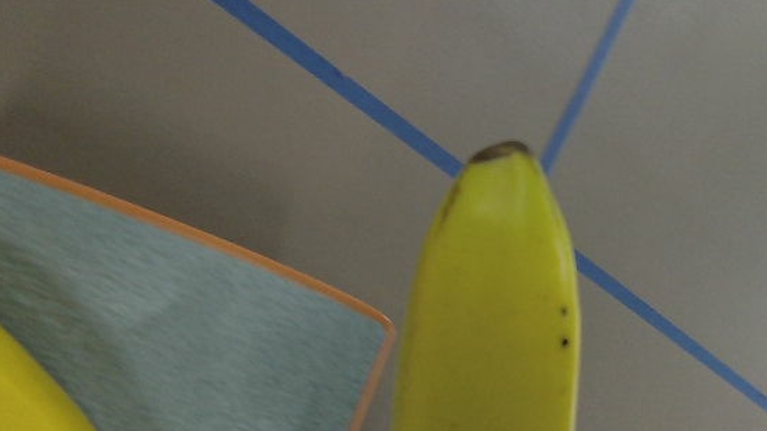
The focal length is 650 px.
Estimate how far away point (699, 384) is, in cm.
41.8
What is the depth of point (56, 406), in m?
0.21
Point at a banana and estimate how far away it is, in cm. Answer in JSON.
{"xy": [487, 378], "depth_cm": 13.1}
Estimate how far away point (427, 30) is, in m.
0.32
